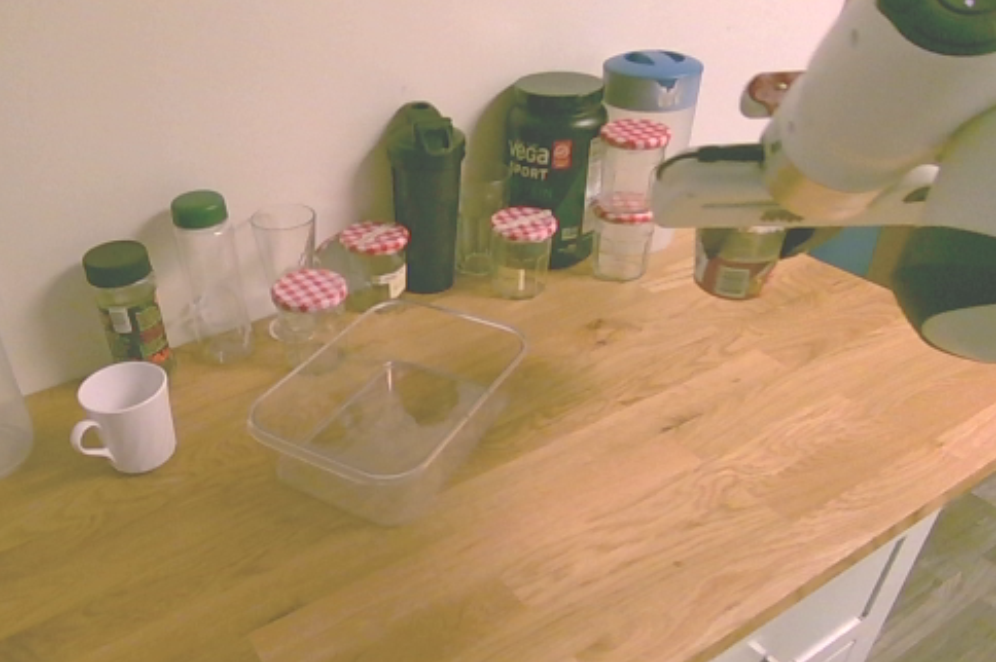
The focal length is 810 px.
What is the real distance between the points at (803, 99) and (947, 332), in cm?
14.4
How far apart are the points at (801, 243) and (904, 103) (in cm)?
27.8
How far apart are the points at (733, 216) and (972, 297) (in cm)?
21.4
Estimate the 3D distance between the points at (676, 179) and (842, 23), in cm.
16.1
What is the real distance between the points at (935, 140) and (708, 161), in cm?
13.5
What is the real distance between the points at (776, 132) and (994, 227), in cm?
13.7
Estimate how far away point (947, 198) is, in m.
0.414
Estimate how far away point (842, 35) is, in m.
0.397
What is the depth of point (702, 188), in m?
0.547
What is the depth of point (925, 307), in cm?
41.8
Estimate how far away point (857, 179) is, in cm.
46.8
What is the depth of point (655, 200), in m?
0.575
